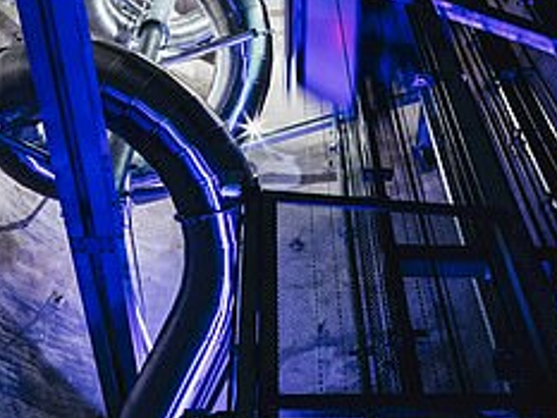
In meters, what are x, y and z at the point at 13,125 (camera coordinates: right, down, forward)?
(-1.80, -0.57, 4.82)

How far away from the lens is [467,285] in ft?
20.4

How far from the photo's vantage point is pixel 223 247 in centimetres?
482

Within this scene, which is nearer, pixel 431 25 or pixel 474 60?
pixel 431 25

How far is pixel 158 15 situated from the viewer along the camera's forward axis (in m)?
7.64

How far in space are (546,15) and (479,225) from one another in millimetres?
1433

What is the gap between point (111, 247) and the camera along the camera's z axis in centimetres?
425

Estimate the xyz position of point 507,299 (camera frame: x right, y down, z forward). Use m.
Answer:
(0.85, 0.33, 2.82)

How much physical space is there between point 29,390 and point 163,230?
8.21ft

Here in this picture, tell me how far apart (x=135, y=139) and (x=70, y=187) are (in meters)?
0.95

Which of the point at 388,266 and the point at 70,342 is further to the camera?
the point at 70,342

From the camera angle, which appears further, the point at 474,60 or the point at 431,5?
the point at 474,60

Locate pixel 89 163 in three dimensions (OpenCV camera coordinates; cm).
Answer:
(-104, -25, 394)

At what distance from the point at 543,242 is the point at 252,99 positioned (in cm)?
423

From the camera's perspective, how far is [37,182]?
5.11 meters

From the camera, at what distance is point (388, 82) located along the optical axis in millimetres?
6984

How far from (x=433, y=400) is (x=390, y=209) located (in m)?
0.84

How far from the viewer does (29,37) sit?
3539mm

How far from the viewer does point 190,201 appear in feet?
16.0

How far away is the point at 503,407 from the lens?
93.8 inches

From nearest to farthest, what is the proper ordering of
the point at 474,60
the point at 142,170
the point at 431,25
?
the point at 431,25
the point at 474,60
the point at 142,170

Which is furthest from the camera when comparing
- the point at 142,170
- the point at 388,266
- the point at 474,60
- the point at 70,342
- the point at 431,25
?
the point at 142,170

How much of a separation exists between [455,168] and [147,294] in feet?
13.3
